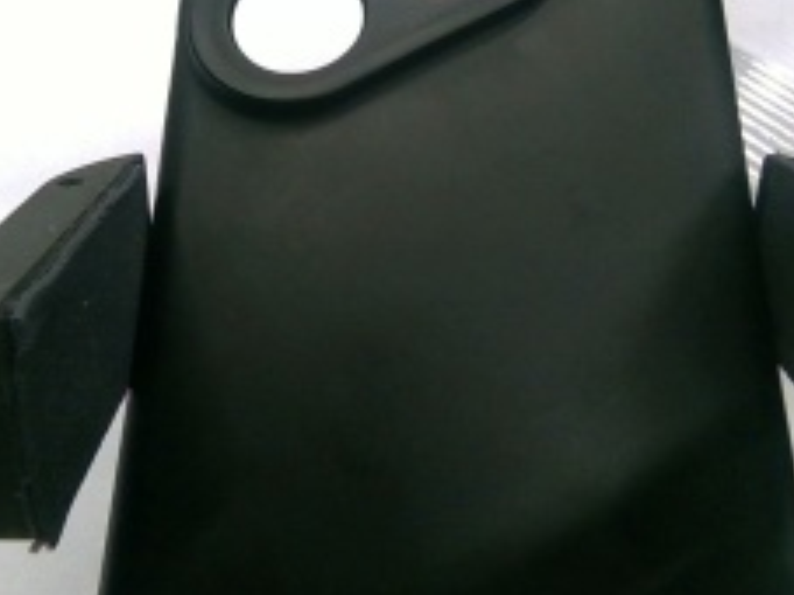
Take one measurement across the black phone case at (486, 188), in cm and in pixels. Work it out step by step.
True size ~ 7.3 cm
Edges: (157, 186), (745, 190)
Size in pixels = sqrt((745 - 157)**2 + (190 - 186)**2) = 588 px
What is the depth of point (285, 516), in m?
0.08
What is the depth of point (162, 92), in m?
0.26
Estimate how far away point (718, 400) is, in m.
0.08
